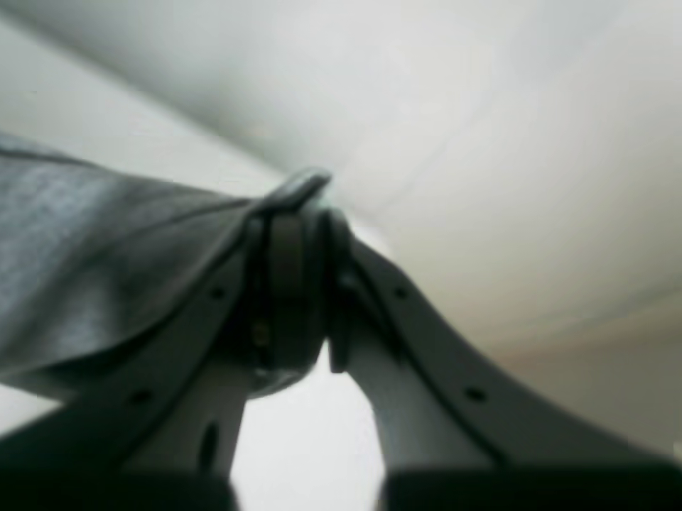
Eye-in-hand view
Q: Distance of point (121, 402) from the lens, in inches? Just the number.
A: 2.1
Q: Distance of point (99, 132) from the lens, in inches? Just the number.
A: 15.6
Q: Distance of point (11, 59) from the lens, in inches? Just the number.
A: 13.9
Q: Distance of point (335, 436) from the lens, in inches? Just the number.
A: 19.6
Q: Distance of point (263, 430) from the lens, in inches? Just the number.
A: 16.9
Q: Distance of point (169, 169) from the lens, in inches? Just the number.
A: 17.5
